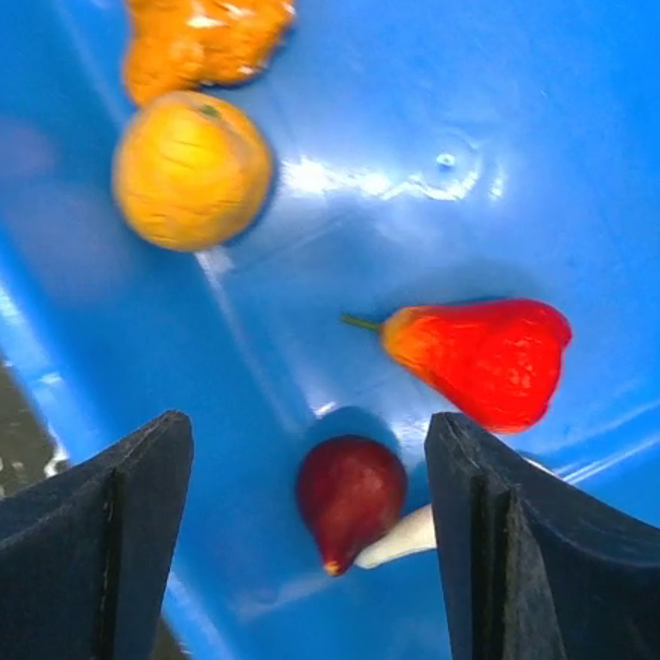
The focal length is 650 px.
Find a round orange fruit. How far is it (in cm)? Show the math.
Pixel: (194, 157)
Endpoints: (117, 148), (266, 198)
Apparent span = sqrt((266 - 117)^2 + (198 - 148)^2) = 157 px
Real span: about 5.8 cm
Depth = focal length * real span / apparent span = 650 * 5.8 / 157 = 24.0 cm
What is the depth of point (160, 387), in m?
0.223
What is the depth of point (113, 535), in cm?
9.5
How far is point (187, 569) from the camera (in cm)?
19.4
